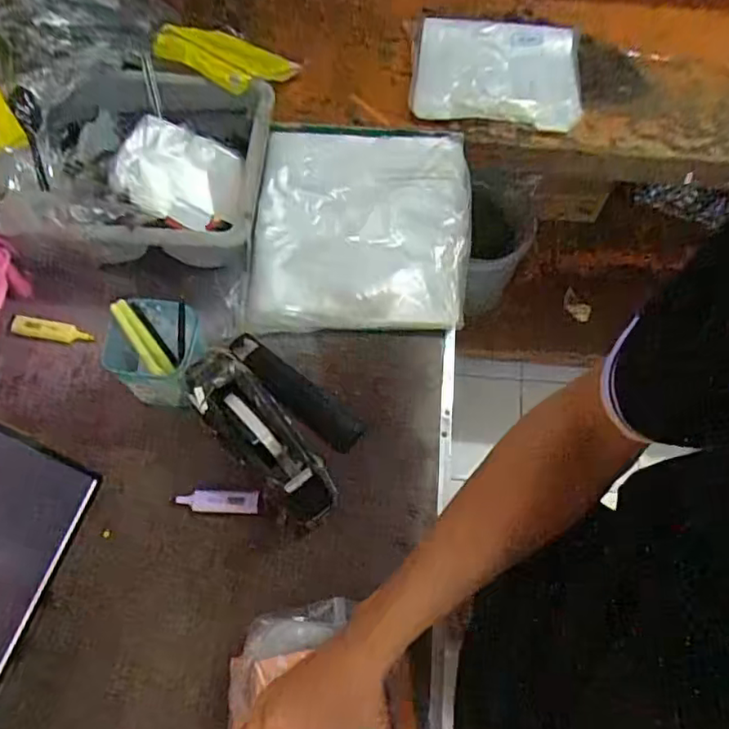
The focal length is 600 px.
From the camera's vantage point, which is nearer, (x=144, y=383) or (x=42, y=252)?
(x=144, y=383)

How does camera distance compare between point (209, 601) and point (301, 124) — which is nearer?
point (209, 601)

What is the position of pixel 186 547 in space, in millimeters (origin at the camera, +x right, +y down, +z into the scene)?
(-200, 208, 669)

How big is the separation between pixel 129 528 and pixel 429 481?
346mm

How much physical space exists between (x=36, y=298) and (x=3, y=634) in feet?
1.407

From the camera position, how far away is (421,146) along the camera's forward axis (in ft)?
2.923

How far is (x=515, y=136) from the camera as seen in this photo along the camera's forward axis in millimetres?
936

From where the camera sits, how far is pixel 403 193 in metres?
0.851

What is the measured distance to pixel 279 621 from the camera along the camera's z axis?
57.9 cm

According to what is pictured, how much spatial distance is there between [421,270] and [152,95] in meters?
0.465

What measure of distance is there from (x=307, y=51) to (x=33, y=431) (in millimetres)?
754

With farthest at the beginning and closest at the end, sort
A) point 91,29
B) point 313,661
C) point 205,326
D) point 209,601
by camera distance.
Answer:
point 91,29 → point 205,326 → point 209,601 → point 313,661

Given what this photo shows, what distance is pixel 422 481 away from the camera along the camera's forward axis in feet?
2.261

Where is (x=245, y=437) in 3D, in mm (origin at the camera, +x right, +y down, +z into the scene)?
(-127, 79, 642)

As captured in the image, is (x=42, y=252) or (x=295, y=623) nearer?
(x=295, y=623)

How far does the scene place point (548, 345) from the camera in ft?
5.090

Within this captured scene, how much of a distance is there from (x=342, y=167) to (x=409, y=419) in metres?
0.390

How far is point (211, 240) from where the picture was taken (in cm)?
76.9

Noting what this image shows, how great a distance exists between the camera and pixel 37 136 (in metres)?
0.840

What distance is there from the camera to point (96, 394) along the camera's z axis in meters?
0.758

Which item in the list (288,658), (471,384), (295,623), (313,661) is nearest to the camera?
(313,661)

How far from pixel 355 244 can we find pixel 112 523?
465 millimetres

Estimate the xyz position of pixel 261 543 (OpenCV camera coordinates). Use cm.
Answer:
(-11.6, 20.2, 66.8)
